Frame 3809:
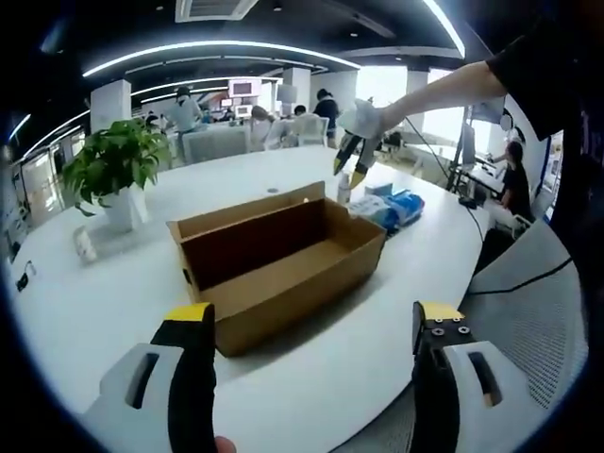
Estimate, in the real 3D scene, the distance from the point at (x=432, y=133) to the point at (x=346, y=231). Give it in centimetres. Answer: 524.6 cm.
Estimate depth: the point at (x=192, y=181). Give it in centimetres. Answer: 70.5 cm.
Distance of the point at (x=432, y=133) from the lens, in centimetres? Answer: 405.4 cm.
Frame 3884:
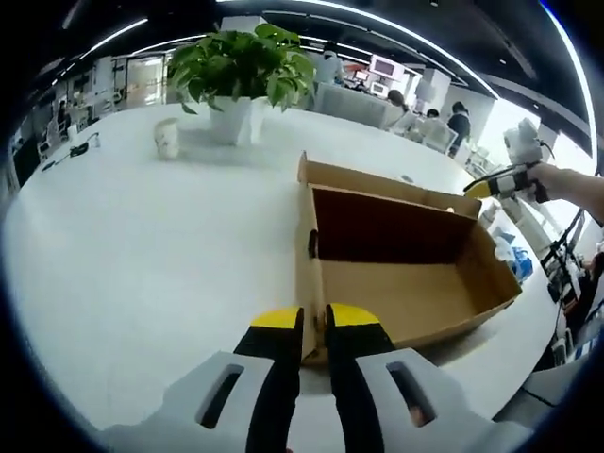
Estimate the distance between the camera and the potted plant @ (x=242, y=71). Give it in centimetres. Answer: 30.5 cm.
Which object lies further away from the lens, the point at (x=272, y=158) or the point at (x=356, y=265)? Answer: The point at (x=272, y=158).
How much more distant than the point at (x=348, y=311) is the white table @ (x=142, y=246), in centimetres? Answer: 9.9 cm.
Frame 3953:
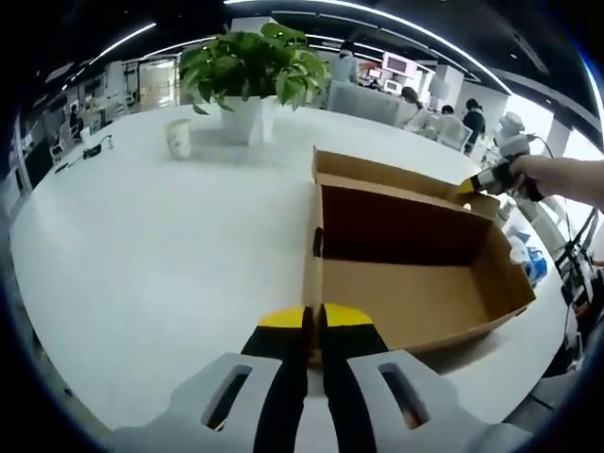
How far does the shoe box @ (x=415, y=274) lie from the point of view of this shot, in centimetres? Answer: 23.0 cm.
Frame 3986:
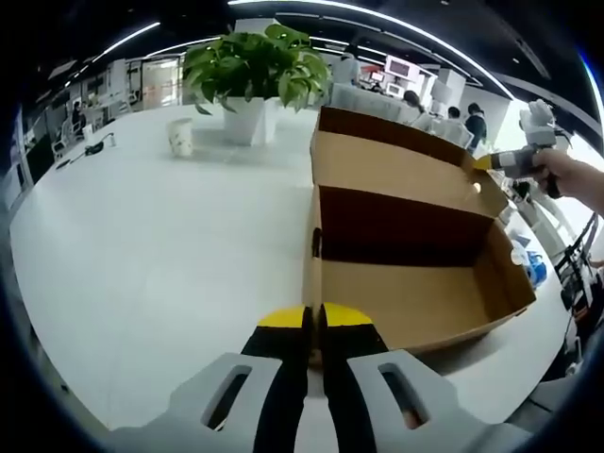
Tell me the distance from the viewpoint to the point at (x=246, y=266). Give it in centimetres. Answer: 21.8 cm.
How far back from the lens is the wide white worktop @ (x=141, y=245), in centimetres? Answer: 20.1 cm.
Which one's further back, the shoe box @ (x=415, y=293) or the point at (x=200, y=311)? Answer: The shoe box @ (x=415, y=293).
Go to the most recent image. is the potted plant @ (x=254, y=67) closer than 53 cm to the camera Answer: Yes.
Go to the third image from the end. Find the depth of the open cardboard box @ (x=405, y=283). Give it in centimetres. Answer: 23.8 cm.
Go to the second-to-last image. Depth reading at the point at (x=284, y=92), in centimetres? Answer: 30.9 cm.
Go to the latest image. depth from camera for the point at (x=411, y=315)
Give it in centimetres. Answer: 18.7 cm.
